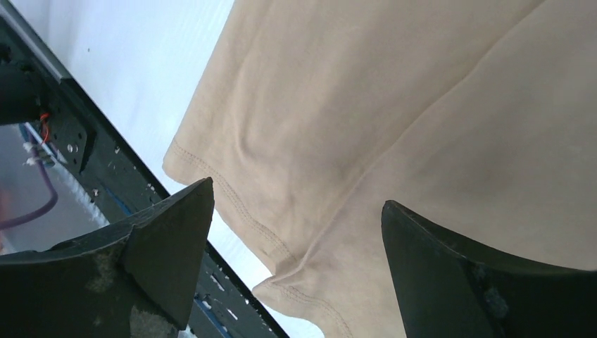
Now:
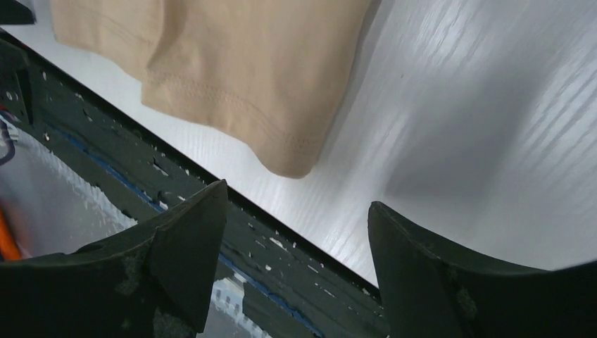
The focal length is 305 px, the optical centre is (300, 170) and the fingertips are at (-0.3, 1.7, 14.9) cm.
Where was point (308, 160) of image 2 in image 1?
out of view
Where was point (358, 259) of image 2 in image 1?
out of view
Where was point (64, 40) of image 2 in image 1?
[173, 175]
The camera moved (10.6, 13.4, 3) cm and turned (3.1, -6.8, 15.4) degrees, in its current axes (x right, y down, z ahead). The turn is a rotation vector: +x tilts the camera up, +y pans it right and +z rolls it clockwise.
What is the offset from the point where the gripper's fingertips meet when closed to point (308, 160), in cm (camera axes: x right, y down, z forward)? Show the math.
Match in image 1: out of view, so can't triangulate
Depth by eye ≈ 15.9 cm
Right of the camera = (x − centre x) × depth / focal length = (308 − 300) × 15.9 / 305 = 0.4 cm
Down from the camera = (y − centre y) × depth / focal length = (160 − 170) × 15.9 / 305 = -0.5 cm
Offset = (right, down, depth) − fingertips = (0.4, -0.5, 15.9) − (-0.3, 1.7, 14.9) = (0.7, -2.2, 1.0) cm
Between the fingers? no
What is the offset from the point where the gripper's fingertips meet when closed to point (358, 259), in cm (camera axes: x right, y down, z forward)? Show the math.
Match in image 1: out of view, so can't triangulate
Depth by eye ≈ 18.0 cm
Right of the camera = (x − centre x) × depth / focal length = (358 − 300) × 18.0 / 305 = 3.4 cm
Down from the camera = (y − centre y) × depth / focal length = (259 − 170) × 18.0 / 305 = 5.3 cm
Offset = (right, down, depth) − fingertips = (3.4, 5.3, 18.0) − (-0.3, 1.7, 14.9) = (3.7, 3.6, 3.1) cm
Between the fingers? no
